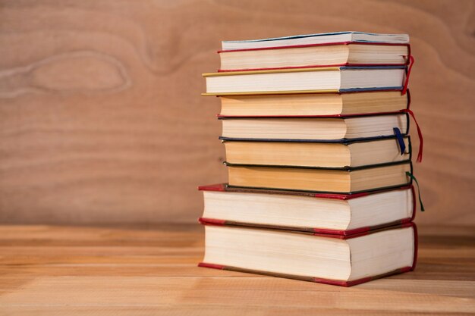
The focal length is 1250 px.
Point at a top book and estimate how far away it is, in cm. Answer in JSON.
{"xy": [314, 39], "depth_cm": 148.6}
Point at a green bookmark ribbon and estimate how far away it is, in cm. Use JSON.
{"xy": [418, 189], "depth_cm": 154.4}
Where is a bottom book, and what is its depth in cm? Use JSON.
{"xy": [312, 253], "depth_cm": 149.3}
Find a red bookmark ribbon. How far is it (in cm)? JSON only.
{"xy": [407, 74], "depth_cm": 155.7}
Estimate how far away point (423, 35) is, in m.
1.892
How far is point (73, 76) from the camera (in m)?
1.974
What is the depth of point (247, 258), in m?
1.547
